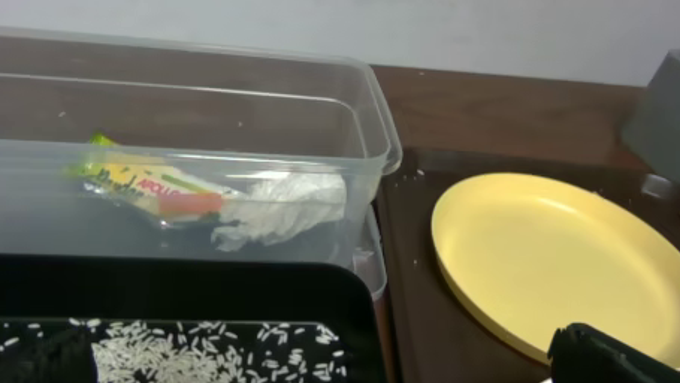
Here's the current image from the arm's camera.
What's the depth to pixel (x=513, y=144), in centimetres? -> Depth: 50.0 cm.
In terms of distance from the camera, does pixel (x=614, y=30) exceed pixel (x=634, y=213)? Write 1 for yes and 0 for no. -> 1
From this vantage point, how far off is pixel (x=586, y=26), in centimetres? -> Roughly 61.6 cm.
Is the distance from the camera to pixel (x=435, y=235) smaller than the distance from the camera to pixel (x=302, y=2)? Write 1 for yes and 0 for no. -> 1
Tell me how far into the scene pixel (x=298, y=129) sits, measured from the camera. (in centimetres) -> 37.4 cm or so.
